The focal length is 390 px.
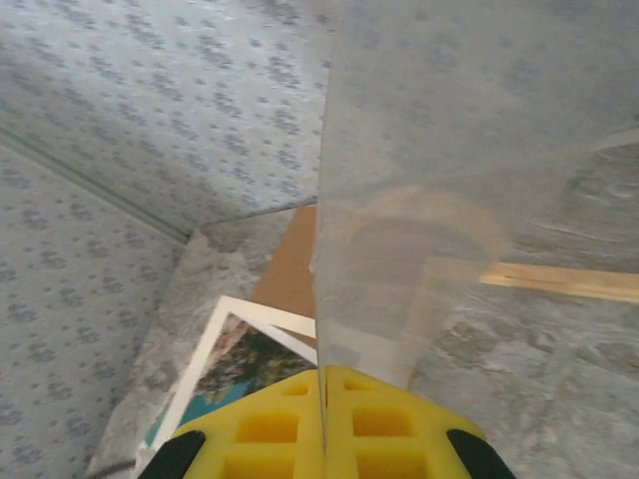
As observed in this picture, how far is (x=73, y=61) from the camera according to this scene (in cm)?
54.4

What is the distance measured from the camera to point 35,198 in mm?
784

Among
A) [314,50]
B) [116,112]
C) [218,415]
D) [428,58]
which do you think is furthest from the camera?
[116,112]

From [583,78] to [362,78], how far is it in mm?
220

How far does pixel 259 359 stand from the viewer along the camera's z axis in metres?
0.591

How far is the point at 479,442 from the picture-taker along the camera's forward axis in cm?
5.9

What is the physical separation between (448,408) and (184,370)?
1.628ft

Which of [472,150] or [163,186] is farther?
[163,186]

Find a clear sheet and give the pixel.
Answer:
[429,150]

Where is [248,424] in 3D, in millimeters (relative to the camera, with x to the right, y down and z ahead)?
(-13, 34, 71)

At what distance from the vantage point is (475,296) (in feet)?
1.385

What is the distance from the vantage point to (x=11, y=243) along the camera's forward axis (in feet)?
2.450

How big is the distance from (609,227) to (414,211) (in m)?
0.196

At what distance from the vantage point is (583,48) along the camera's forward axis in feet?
1.175

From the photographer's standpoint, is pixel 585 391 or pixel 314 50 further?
pixel 314 50

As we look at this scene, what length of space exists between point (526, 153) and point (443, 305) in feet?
0.657

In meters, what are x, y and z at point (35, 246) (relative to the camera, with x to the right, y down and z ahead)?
(-0.573, 0.014, 0.775)

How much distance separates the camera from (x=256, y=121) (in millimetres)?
564
